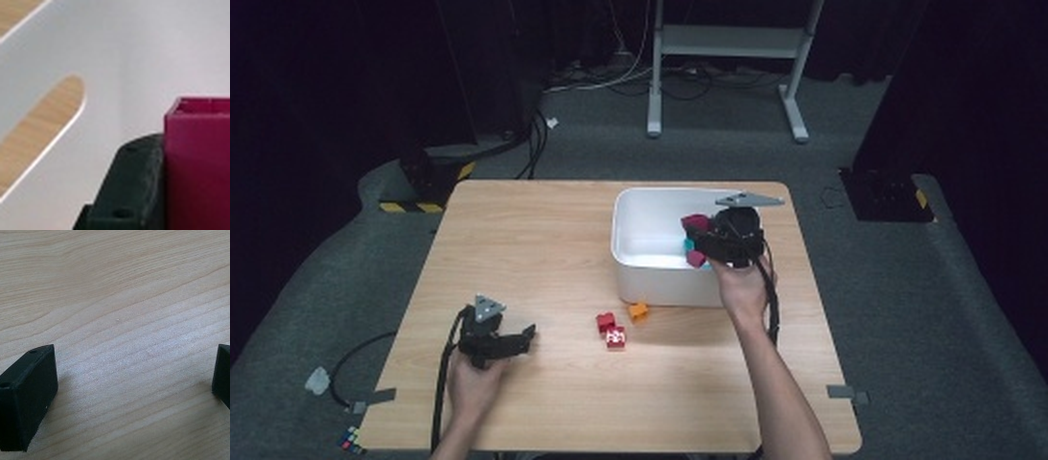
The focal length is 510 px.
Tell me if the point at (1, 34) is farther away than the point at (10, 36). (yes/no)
Yes
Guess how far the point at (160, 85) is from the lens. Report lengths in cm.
29.2
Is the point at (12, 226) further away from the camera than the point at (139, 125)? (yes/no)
No
